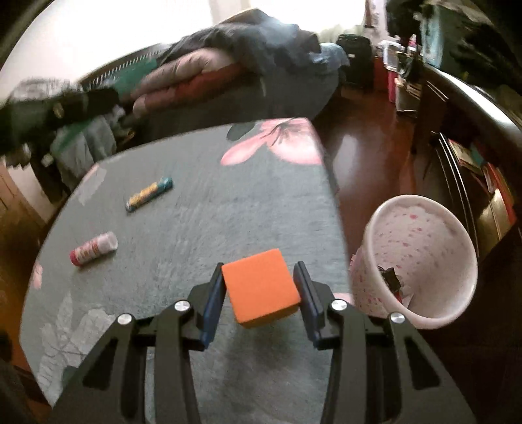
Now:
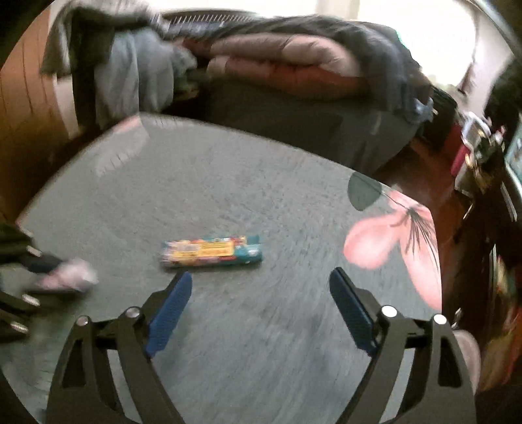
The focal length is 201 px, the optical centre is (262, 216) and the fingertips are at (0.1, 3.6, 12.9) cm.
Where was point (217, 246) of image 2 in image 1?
[149, 187]
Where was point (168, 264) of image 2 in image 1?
[129, 208]
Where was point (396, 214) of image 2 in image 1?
[266, 130]
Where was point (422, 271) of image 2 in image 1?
[290, 149]
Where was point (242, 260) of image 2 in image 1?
[161, 187]
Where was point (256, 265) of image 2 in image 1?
[171, 187]
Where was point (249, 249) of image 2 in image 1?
[164, 180]
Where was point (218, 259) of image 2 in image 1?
[150, 192]
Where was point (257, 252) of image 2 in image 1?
[168, 180]
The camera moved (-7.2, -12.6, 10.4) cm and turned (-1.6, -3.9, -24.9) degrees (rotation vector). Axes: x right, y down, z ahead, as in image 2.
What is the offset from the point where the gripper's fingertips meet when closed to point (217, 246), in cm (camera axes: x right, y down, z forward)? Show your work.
In image 1: (149, 187)
Lens distortion: too large to triangulate
Depth ≈ 14.7 cm
Right of the camera ≈ -3.4 cm
Down from the camera ≈ 2.3 cm
Offset = (right, down, depth) - fingertips = (-3.4, 2.3, 14.7) - (0.1, 3.6, 12.9) = (-3.5, -1.3, 1.8) cm
Would closing now pinch that exact spot? no
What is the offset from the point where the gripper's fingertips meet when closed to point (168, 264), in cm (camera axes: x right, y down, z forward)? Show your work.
In image 1: (129, 208)
Lens distortion: too large to triangulate
Depth ≈ 13.8 cm
Right of the camera ≈ -7.1 cm
Down from the camera ≈ 3.7 cm
Offset = (right, down, depth) - fingertips = (-7.1, 3.7, 13.8) - (0.1, 3.6, 12.9) = (-7.2, 0.1, 0.9) cm
Would closing now pinch that exact spot? no
